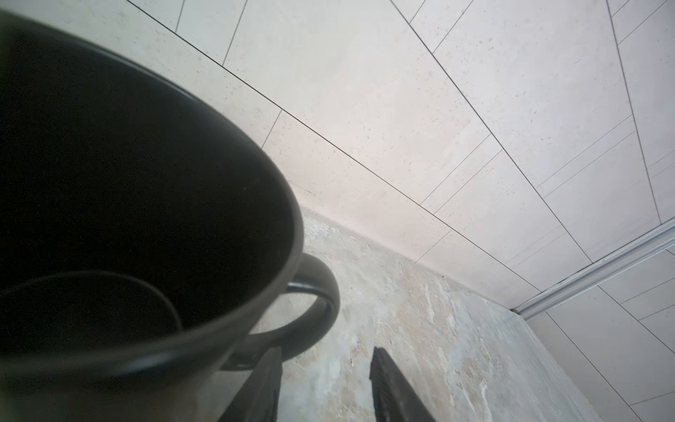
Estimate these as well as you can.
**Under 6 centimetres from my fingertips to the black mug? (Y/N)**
N

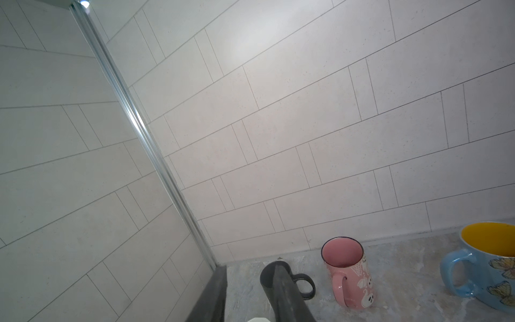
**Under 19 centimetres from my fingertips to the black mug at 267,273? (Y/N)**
N

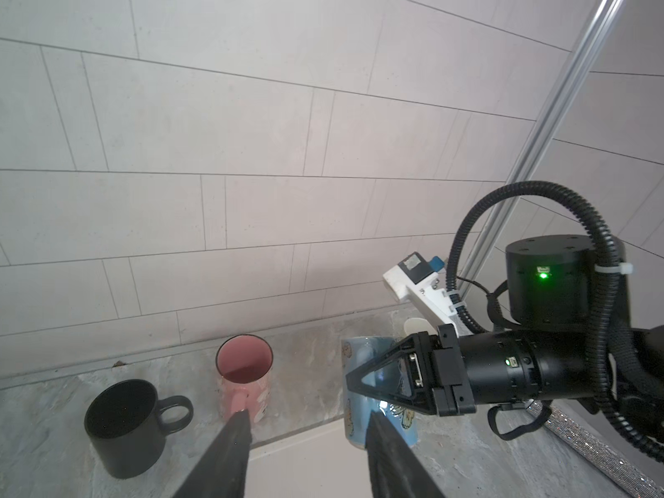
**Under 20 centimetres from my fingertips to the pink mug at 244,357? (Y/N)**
N

